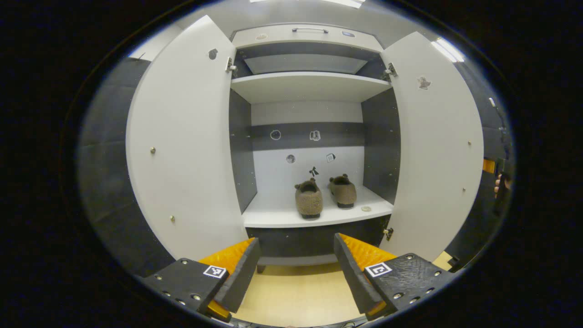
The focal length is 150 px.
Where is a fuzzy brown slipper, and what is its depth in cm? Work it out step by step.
Position in the image: (308, 194)
Edges: (295, 200), (322, 196)
Apparent size = √((322 − 295)² + (200 − 196)²) = 27 px
True size ≈ 7.9 cm
Distance = focal length × true size / apparent size = 150 × 7.9 / 27 = 43.9 cm
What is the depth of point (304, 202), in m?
0.39
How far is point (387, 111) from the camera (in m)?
0.40
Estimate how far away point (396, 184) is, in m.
0.39
